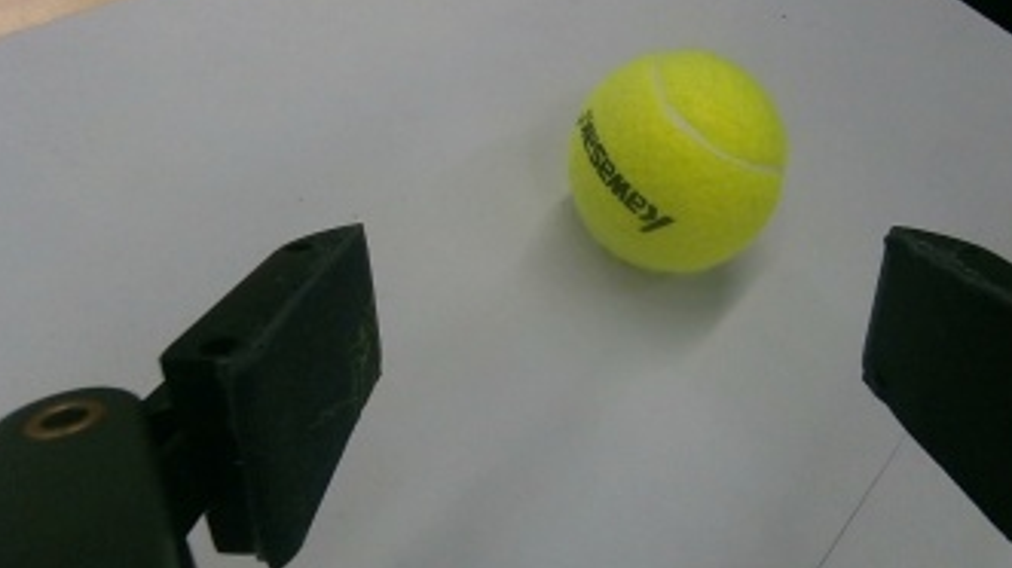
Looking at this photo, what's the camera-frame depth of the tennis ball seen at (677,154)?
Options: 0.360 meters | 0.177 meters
0.177 meters
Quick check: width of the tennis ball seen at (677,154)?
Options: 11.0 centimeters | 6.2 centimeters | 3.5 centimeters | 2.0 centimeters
6.2 centimeters
